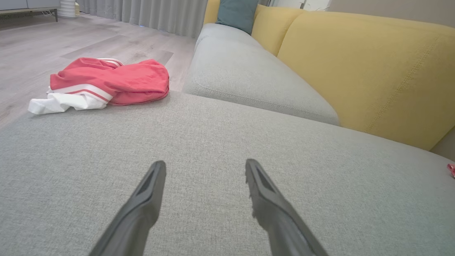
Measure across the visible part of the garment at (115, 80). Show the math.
Actual size ≈ 21.3 cm
Edge pixels: (50, 87), (168, 76)
Apparent size = sqrt((168 - 50)^2 + (87 - 76)^2) = 119 px
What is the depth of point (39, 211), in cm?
18.3
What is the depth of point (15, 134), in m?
0.261
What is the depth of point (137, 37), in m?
2.539
